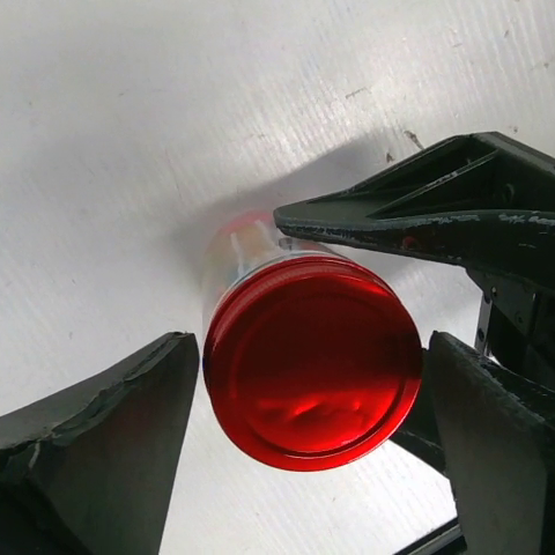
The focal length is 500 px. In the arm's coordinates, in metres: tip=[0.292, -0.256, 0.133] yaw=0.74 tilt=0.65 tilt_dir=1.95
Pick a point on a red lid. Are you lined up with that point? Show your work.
Red lid: at (313, 341)
Spot straight below the gripper: (256, 260)
Gap right in the picture ~ -0.002 m
Gap up in the picture ~ 0.007 m, ignoring height (the point only appears below the landing spot because of the viewpoint)
Picture right, in the arm's axes = (cos(yaw), sin(yaw)) = (cos(0.74), sin(0.74)) = (0.738, 0.674)
Picture up, in the arm's axes = (-sin(yaw), cos(yaw)) = (-0.674, 0.738)
Move = gap right * picture right + gap up * picture up = -0.002 * (0.738, 0.674) + 0.007 * (-0.674, 0.738) = (-0.006, 0.004) m
Goal = tip + move = (0.292, -0.256) + (-0.006, 0.004) = (0.286, -0.252) m
Length of the move = sqrt((-0.006)**2 + 0.004**2) = 0.007 m
Lined up (within 0.02 m)? 0.007 < 0.02, so yes
